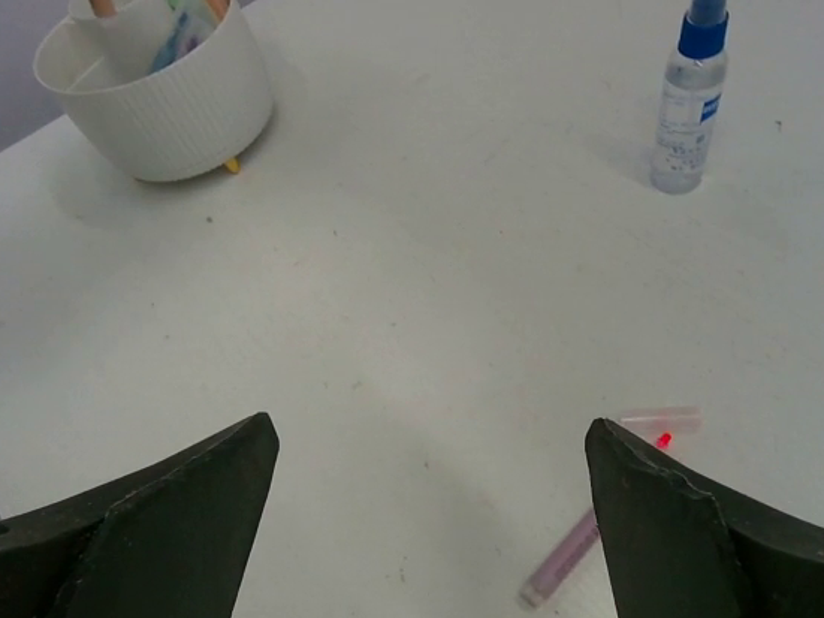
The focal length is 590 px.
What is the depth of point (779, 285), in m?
0.33
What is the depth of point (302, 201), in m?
0.43
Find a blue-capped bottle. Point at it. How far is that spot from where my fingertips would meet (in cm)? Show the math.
Where the fingertips would meet: pixel (428, 433), depth ~ 14.9 cm
Blue-capped bottle: pixel (697, 66), depth ~ 30.5 cm
Ahead = object depth - fingertip depth = 30.5 - 14.9 = 15.6 cm
Right of the fingertips ~ 13.5 cm
Down from the fingertips ~ -17.5 cm
Total distance = sqrt(ahead**2 + right**2 + down**2) = sqrt(15.6**2 + 13.5**2 + (-17.5)**2) = 27.1 cm
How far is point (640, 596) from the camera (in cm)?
11.1
